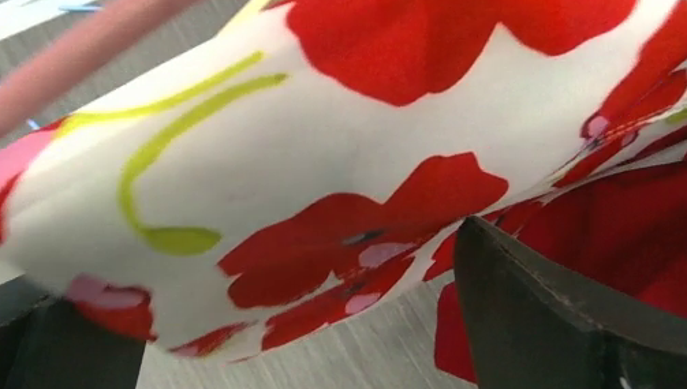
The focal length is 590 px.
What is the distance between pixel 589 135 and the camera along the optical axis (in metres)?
0.105

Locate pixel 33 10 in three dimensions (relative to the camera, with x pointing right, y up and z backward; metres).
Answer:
(-0.267, 0.159, -0.486)

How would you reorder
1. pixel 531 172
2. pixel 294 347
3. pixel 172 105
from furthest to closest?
pixel 294 347 → pixel 531 172 → pixel 172 105

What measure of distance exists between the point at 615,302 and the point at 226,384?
0.339 m

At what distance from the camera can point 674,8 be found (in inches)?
3.60

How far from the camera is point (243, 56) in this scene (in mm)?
81

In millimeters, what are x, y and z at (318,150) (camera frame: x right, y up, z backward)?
(-4, 7, -90)

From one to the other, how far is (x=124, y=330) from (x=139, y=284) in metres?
0.017

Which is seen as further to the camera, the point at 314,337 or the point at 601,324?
the point at 314,337

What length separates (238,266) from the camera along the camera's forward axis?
103mm

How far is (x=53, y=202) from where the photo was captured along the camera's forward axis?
79mm

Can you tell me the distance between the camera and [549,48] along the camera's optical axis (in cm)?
9.2

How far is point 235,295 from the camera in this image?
11.1cm

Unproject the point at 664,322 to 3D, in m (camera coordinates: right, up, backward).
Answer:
(0.043, -0.017, -0.083)

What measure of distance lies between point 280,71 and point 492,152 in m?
0.041

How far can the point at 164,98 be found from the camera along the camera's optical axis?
8.0cm

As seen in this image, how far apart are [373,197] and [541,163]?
0.104 ft

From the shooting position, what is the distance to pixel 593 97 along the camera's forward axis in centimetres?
9.8

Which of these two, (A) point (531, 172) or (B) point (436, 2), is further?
(A) point (531, 172)

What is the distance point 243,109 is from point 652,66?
0.218 ft

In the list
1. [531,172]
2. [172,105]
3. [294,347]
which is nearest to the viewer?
[172,105]

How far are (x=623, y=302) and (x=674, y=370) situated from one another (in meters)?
0.032
